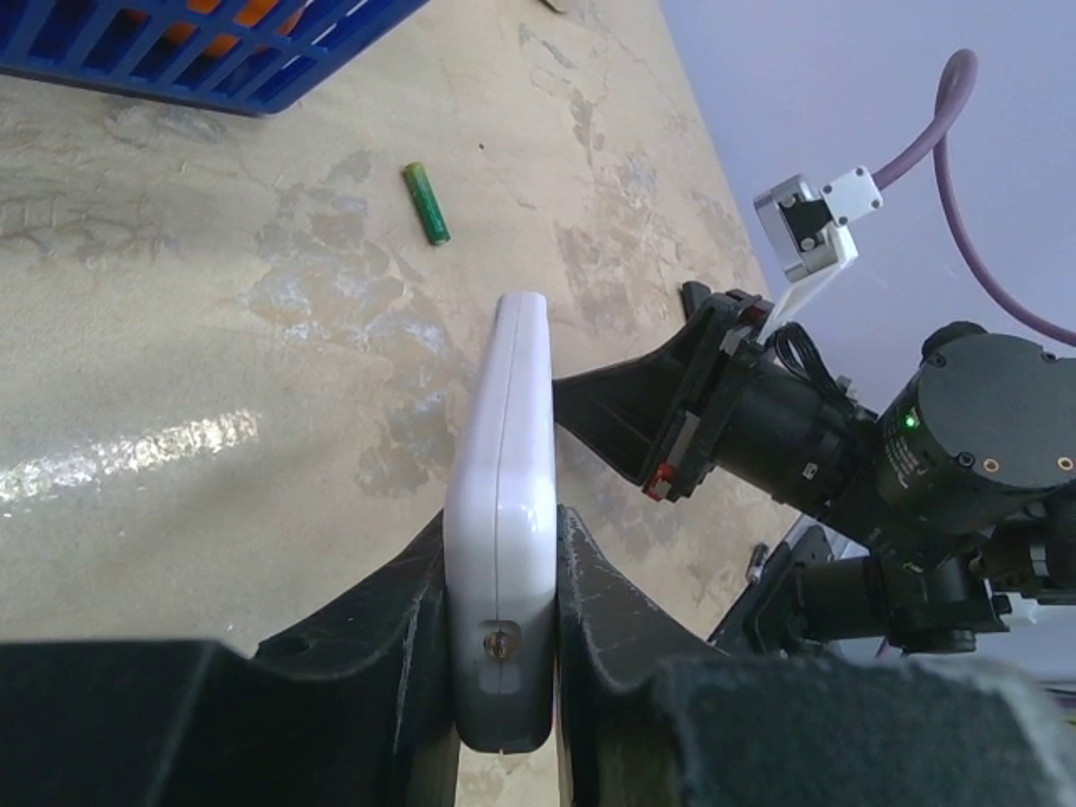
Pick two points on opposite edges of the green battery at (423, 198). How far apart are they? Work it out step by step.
Real size ≈ 4.4 cm
Edges: (410, 164), (441, 242)
Apparent size = √((441 − 410)² + (242 − 164)²) = 84 px
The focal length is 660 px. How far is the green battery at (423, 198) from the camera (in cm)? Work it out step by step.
Depth = focal length × real size ÷ apparent size = 660 × 4.4 ÷ 84 = 34.6 cm
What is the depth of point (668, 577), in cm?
42.6
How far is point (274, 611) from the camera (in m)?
0.23
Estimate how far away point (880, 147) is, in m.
0.68
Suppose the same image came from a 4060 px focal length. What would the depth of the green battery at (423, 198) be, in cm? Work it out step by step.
Depth = focal length × real size ÷ apparent size = 4060 × 4.4 ÷ 84 = 212.7 cm
